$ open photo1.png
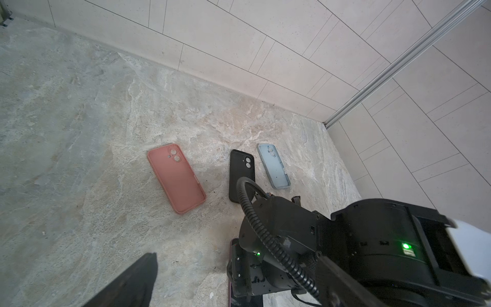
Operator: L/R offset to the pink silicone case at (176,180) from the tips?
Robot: left by 12.8 cm
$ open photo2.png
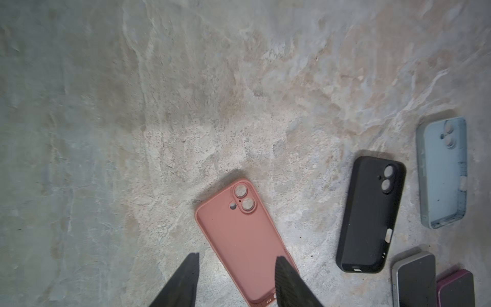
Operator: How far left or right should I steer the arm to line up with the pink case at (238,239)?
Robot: right by 0.4 cm
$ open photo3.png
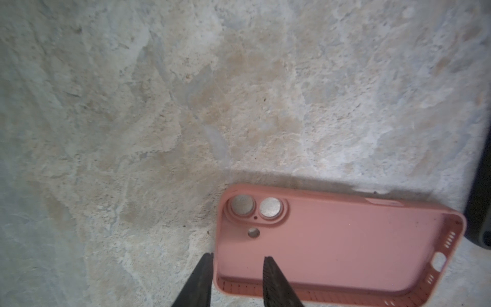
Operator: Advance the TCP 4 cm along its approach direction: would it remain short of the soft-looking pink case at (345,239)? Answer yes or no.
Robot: no
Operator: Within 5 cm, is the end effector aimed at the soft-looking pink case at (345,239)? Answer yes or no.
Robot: no
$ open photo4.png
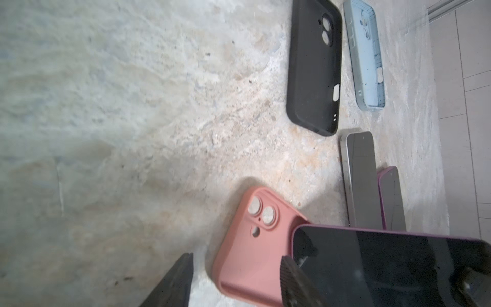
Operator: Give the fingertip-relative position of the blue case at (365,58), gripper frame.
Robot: right by 20.0 cm; up by 10.5 cm; forward by 23.7 cm
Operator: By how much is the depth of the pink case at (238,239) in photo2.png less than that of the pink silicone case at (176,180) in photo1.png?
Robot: 16.8 cm
